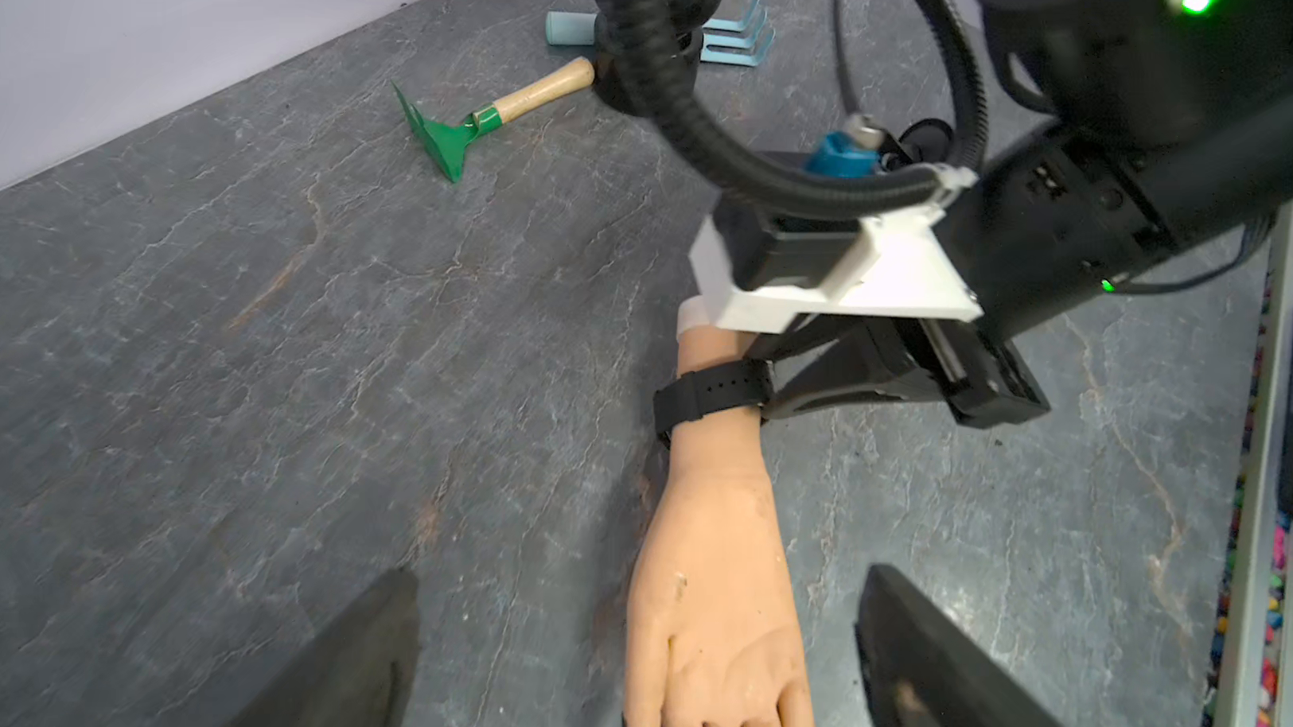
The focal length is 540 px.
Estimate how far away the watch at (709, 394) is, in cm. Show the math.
True size ~ 6.3 cm
Edge pixels: (655, 419), (770, 368)
Size in pixels = sqrt((770 - 655)**2 + (419 - 368)**2) = 126 px
Distance = focal length * true size / size in pixels = 540 * 6.3 / 126 = 27.0 cm
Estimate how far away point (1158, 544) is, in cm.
30.1
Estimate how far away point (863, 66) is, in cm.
52.3
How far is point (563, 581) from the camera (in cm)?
26.4
